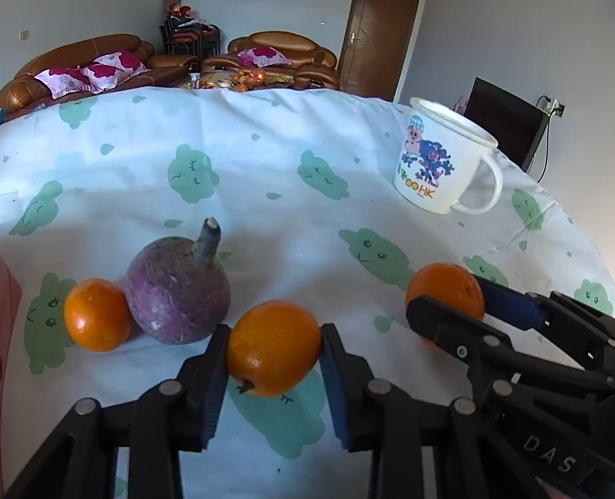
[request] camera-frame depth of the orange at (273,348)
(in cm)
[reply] Around 9.5 centimeters.
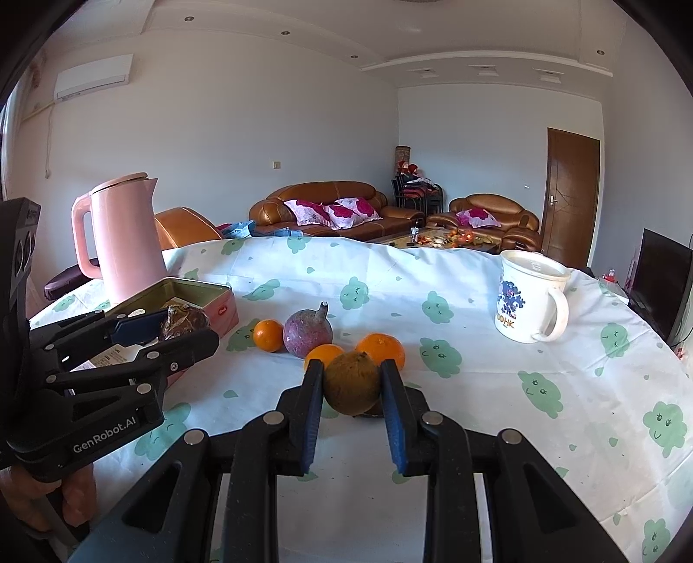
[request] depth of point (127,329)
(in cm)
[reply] Around 12.7 centimeters.
